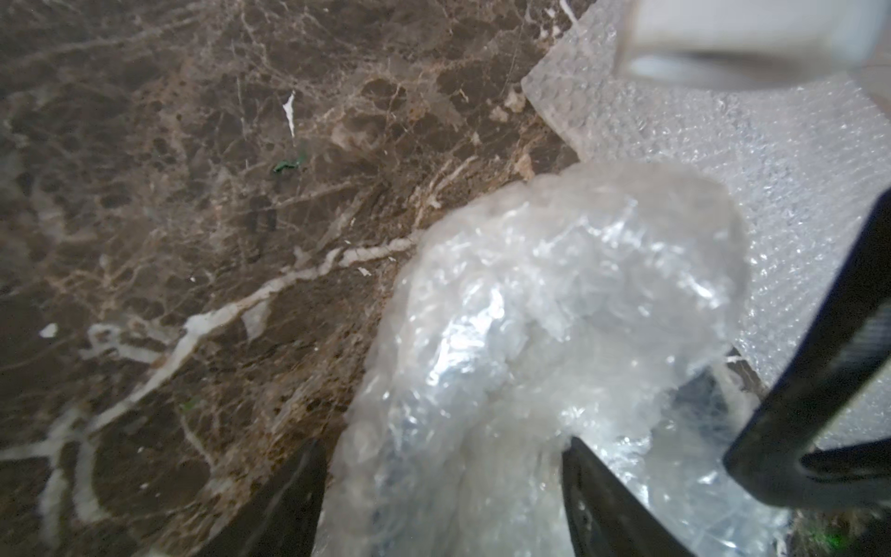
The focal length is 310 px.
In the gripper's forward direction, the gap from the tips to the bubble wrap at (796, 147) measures 19.1 centimeters.
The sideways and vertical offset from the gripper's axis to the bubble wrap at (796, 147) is 27.1 centimeters right and 6.4 centimeters up.
